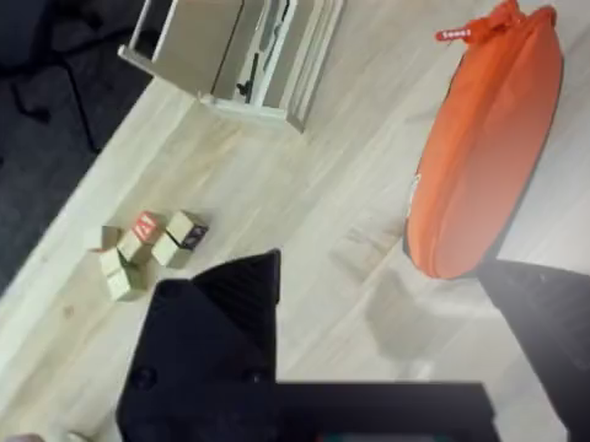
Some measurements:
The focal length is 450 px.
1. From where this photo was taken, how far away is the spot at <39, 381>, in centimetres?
62.1
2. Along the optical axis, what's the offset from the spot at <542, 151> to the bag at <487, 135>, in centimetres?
-5.6
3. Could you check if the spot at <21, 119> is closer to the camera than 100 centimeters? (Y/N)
N
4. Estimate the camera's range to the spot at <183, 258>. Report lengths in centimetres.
52.9
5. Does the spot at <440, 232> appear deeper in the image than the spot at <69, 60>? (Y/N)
N
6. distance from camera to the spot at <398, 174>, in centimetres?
44.4
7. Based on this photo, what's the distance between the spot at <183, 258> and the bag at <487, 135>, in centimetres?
35.4
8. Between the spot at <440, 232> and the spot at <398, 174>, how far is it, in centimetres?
12.7
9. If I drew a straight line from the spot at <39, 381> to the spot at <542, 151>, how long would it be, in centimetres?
68.1
